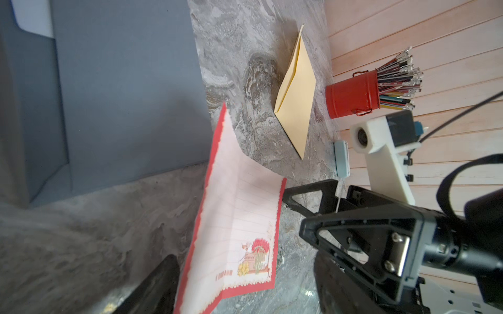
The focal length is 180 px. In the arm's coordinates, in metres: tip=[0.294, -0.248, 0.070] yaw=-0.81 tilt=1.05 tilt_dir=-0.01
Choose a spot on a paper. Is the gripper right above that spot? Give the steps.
Paper: at (229, 267)
Going straight down, the gripper lands at: (188, 244)
Error right in the image ≈ 0.041 m
Error up in the image ≈ -0.024 m
Image right, in the arm's axes = (cos(yaw), sin(yaw)) = (cos(-0.81), sin(-0.81)) = (0.689, -0.724)
Image up, in the arm's axes = (-sin(yaw), cos(yaw)) = (0.724, 0.689)
Move = error right · image right + error up · image up = 0.041 · (0.689, -0.724) + (-0.024) · (0.724, 0.689) = (0.011, -0.046) m
New position = tip + move = (0.294, -0.248) + (0.011, -0.046) = (0.305, -0.294) m
Distance to move = √(0.011² + (-0.046)²) = 0.047 m
Lined up (within 0.02 m)? 0.047 ≥ 0.02, so no
